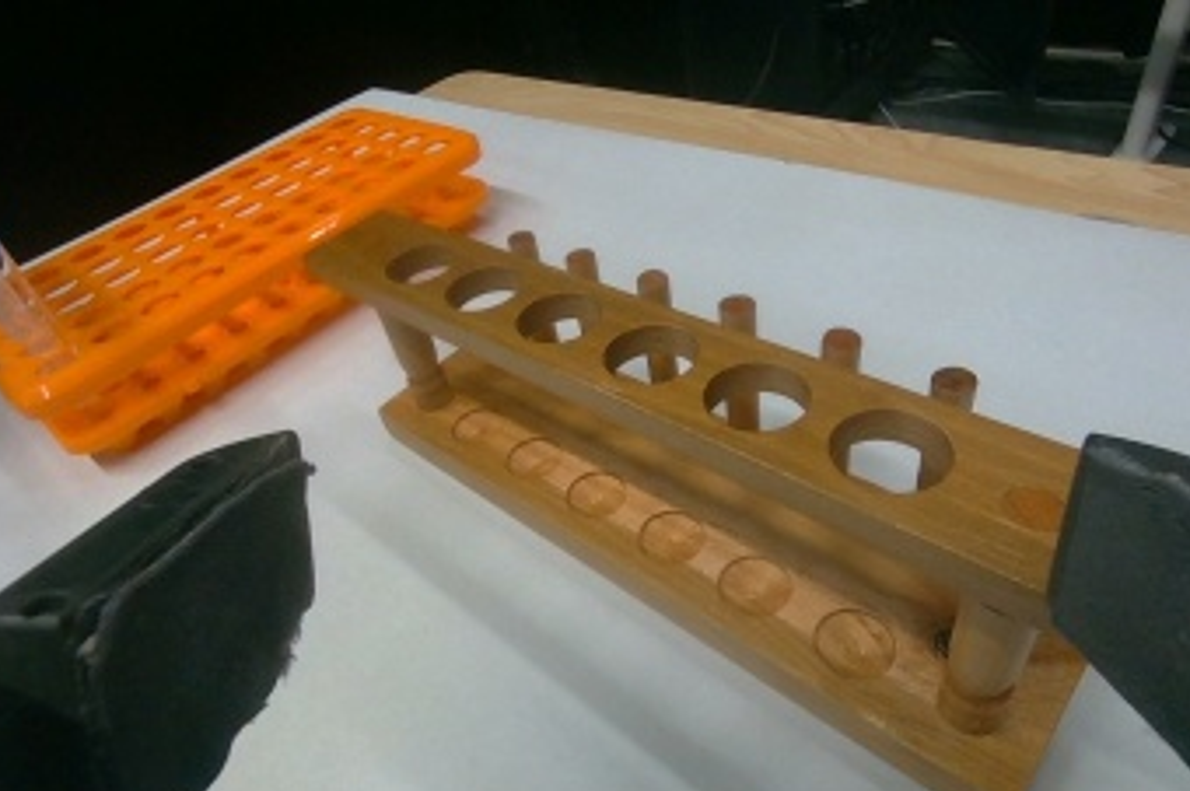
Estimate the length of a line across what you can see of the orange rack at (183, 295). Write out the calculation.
Physical span ≈ 23.6 cm
Edge pixels: (9, 397), (475, 141)
Span in pixels = √((475 − 9)² + (397 − 141)²) = 532 px
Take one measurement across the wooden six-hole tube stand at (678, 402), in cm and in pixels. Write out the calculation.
Physical span ≈ 23.4 cm
Edge pixels: (394, 217), (1082, 667)
Span in pixels = √((1082 − 394)² + (667 − 217)²) = 822 px
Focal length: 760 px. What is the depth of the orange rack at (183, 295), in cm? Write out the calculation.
Depth = focal length × physical span / span in pixels = 760 × 23.6 / 532 = 33.7 cm
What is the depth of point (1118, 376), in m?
0.263
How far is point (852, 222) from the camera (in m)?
0.363
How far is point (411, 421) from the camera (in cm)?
28.9
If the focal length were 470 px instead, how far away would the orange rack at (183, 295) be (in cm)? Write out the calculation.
Depth = focal length × physical span / span in pixels = 470 × 23.6 / 532 = 20.8 cm
